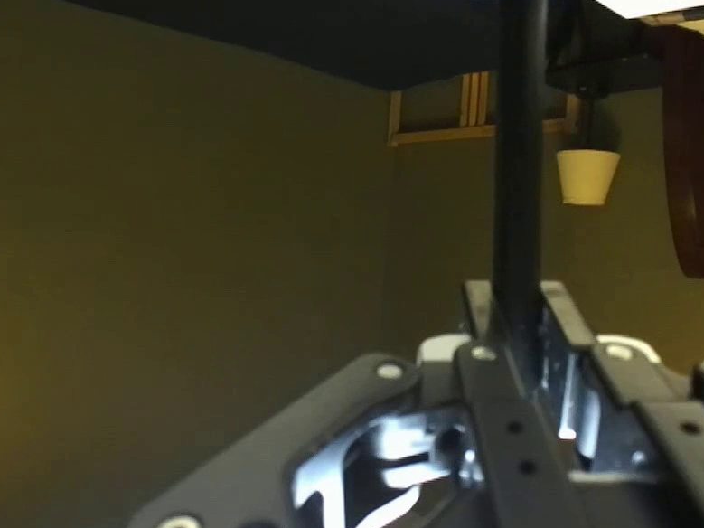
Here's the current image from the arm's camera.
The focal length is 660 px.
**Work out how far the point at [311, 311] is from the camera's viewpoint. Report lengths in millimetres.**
3110 millimetres

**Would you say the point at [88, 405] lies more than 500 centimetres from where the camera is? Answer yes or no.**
no

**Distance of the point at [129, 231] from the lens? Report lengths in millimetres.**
2571 millimetres

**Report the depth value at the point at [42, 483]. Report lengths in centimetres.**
247.0 centimetres

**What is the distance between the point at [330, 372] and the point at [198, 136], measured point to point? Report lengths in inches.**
49.7 inches

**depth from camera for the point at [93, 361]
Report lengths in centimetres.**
253.7 centimetres

